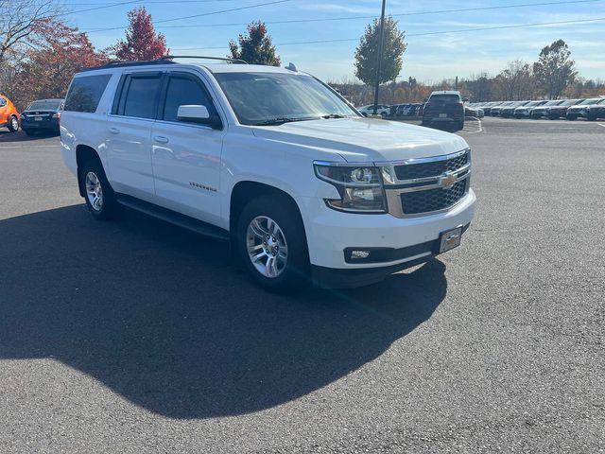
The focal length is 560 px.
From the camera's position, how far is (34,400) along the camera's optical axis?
3428 mm

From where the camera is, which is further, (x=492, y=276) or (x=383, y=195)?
(x=492, y=276)

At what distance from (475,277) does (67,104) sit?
20.6ft

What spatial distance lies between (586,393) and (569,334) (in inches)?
34.8

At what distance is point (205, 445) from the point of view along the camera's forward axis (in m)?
3.00

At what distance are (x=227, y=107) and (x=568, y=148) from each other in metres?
15.6

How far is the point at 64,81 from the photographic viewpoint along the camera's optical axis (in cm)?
3416

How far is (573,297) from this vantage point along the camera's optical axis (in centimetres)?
496

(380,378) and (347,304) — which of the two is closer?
(380,378)

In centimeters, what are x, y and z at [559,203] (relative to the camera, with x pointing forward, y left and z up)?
(886, -403, 36)

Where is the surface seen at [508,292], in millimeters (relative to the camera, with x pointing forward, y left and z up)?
(5094, -1858, -594)

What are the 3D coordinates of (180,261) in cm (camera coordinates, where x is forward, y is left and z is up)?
(611, 133, -37)

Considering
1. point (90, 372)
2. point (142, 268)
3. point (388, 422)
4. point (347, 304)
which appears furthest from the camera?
point (142, 268)

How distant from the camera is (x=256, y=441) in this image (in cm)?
303

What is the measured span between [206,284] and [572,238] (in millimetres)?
4420

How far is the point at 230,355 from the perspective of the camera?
3986 mm

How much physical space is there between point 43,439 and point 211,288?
2399 mm

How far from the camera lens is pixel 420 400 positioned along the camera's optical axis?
339 centimetres

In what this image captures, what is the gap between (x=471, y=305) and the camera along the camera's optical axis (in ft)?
15.8

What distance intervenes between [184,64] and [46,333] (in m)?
3.17

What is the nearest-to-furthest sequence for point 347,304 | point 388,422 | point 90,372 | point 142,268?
point 388,422
point 90,372
point 347,304
point 142,268

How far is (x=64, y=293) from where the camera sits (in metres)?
5.15

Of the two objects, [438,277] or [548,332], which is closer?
[548,332]
